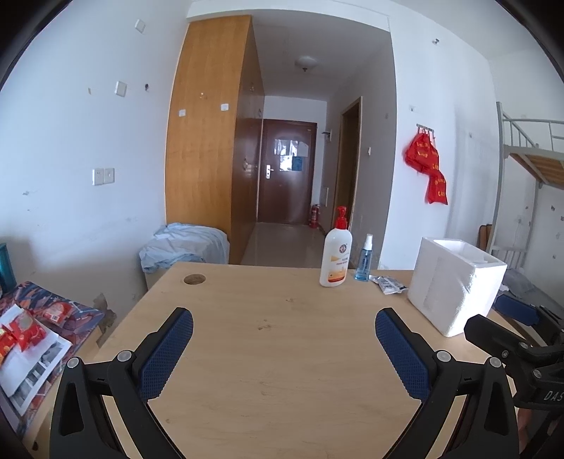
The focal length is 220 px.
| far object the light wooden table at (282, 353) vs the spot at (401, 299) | The spot at (401, 299) |
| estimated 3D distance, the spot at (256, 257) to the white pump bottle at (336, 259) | 83.3 inches |
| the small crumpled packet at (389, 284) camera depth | 20.5 inches |
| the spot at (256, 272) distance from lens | 22.9 inches |
